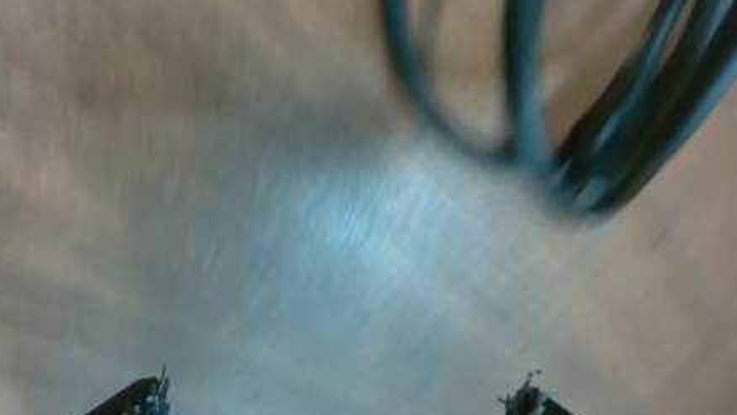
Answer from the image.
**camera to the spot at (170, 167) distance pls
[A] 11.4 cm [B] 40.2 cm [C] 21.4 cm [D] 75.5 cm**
A

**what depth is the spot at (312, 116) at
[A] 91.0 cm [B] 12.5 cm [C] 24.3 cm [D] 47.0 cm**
B

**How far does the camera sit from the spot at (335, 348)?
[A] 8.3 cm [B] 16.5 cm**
B

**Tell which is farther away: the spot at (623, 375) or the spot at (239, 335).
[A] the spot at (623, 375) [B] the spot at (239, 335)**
A

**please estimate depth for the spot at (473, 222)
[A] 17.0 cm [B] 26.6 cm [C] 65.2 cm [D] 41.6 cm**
A

